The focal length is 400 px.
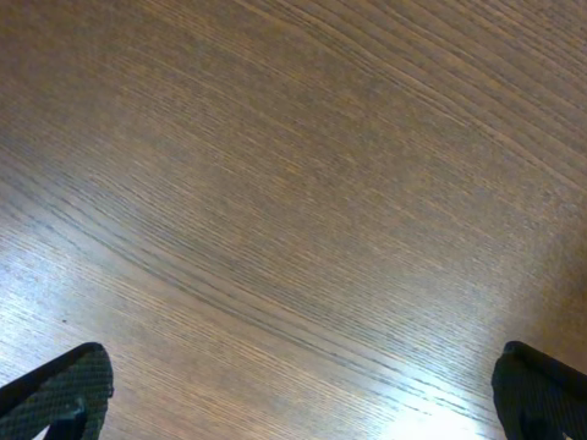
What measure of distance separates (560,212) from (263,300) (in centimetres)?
18.1

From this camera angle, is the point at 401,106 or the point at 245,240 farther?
the point at 245,240

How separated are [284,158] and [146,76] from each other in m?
0.09

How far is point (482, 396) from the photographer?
0.25 m

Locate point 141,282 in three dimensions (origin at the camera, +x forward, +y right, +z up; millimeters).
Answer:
(252, -95, -39)

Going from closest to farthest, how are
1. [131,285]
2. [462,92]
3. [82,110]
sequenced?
[462,92], [82,110], [131,285]

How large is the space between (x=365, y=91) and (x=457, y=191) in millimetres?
76

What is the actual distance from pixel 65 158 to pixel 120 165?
1.30 inches

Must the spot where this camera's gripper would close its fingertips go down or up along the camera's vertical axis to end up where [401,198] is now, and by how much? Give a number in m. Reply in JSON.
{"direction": "up", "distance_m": 0.046}

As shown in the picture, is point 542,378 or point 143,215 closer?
point 542,378

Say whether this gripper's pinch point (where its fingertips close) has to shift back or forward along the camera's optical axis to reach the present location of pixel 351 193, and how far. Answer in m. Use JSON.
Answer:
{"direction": "forward", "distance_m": 0.130}

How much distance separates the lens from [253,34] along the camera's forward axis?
0.21m

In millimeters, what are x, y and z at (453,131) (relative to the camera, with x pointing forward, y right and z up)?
(212, 87, 48)

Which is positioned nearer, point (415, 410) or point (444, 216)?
point (444, 216)

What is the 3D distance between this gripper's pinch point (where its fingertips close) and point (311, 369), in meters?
0.17

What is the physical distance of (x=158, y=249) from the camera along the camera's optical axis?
0.804 ft

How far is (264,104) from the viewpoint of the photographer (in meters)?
0.22

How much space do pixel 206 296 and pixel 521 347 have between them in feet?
0.65

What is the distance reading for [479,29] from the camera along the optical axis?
0.650ft

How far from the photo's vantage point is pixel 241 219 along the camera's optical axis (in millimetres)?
235

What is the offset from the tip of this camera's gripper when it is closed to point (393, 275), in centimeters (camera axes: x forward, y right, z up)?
(14.1, 5.7, 0.1)

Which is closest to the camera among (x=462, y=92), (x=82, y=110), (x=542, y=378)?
(x=542, y=378)

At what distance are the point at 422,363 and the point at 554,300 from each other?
0.09m

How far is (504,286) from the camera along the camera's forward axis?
0.23 metres

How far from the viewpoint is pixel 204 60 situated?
0.21m

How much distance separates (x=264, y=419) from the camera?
0.27 metres

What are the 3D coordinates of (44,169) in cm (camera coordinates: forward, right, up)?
(23.9, -14.6, 3.0)
